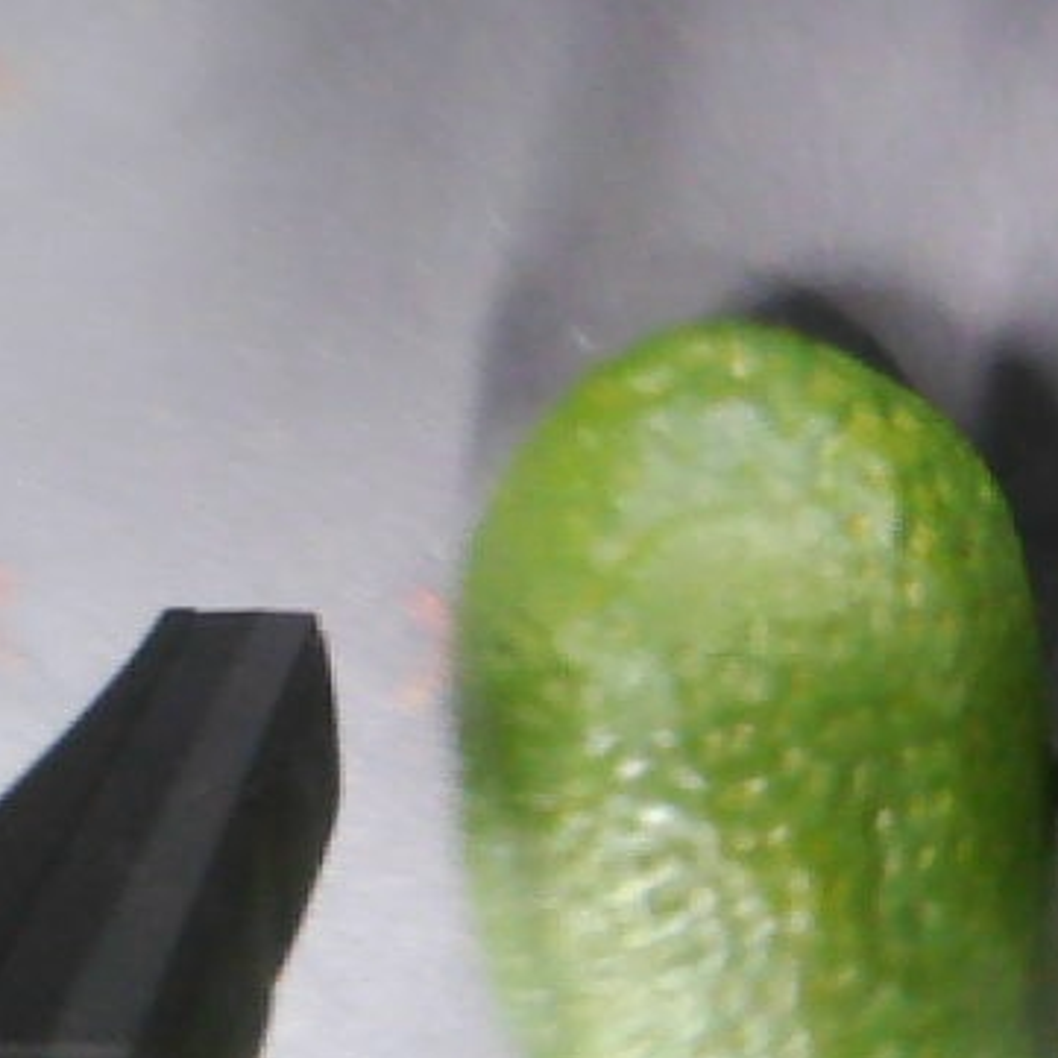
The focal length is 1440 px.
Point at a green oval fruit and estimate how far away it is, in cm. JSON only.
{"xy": [751, 678], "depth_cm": 10.3}
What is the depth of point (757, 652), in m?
0.10
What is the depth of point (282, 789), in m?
0.10
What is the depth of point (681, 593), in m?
0.10
